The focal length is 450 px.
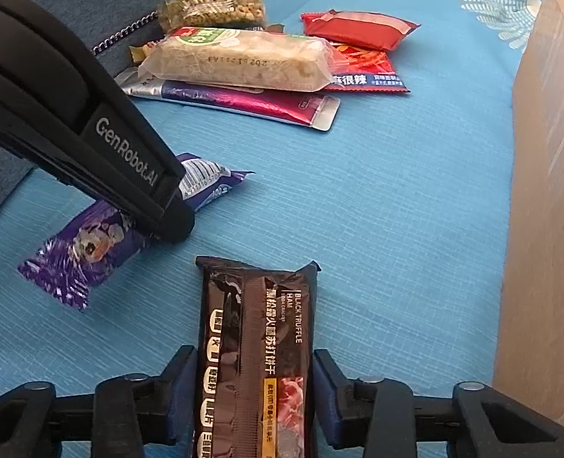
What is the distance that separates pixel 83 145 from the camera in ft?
0.29

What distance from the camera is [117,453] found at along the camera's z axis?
0.06 metres

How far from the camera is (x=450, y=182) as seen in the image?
247mm

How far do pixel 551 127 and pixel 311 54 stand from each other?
144 mm

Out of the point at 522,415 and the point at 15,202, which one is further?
the point at 15,202

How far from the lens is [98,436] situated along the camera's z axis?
0.07 metres

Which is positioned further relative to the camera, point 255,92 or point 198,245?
point 255,92

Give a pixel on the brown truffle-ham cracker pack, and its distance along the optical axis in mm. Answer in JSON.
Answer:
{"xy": [253, 362], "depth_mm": 129}

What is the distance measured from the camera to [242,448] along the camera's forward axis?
112 millimetres

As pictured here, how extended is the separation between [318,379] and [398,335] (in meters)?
0.07

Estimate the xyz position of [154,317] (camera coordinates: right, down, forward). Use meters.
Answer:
(-0.054, 0.037, 0.183)

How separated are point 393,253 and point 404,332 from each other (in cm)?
4.2

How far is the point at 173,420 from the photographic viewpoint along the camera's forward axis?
89 mm

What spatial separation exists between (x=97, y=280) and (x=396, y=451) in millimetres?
134

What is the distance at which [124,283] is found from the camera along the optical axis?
7.63 inches

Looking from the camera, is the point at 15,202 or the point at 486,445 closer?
the point at 486,445

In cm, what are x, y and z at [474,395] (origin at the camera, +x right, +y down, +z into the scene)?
(4.1, 3.4, 8.4)

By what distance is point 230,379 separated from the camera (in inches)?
4.91
